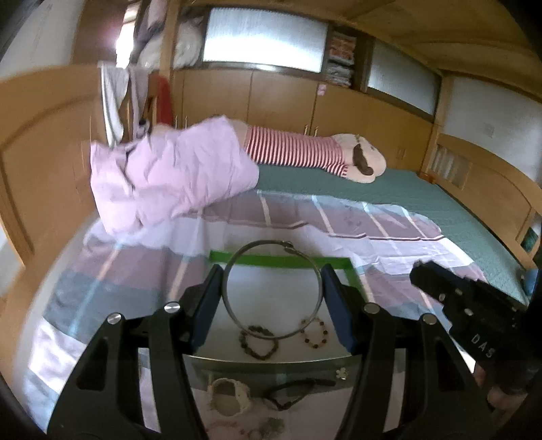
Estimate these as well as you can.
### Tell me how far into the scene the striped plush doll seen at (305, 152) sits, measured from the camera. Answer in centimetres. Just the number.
99

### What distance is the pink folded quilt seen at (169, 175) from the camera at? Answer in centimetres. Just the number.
52

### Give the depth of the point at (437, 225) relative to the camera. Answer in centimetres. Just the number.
72

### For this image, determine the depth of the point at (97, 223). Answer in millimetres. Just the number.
445

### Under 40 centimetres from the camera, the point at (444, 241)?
No.

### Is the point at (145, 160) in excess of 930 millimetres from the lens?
No.

